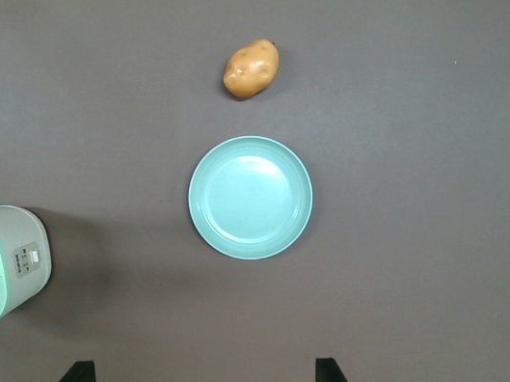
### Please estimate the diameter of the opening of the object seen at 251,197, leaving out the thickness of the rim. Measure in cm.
18

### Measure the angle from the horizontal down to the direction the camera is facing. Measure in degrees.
86

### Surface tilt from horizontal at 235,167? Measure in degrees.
2

